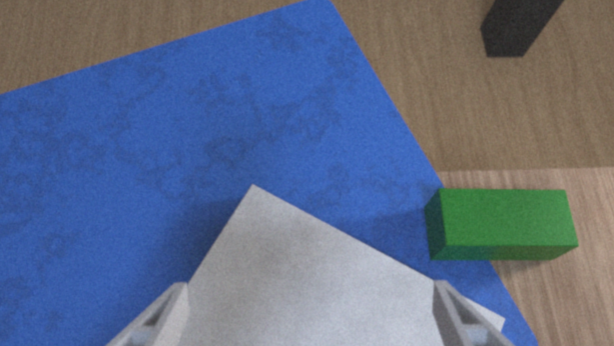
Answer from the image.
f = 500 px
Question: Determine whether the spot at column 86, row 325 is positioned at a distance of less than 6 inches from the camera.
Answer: No.

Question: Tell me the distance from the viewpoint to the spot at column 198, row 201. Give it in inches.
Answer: 15.7 inches.

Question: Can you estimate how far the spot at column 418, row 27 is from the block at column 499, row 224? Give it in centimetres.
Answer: 145.1 centimetres.

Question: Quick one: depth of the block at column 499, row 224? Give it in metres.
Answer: 0.362 metres.

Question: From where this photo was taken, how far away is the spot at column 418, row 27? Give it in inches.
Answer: 66.7 inches.

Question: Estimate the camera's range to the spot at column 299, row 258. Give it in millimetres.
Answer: 358 millimetres.

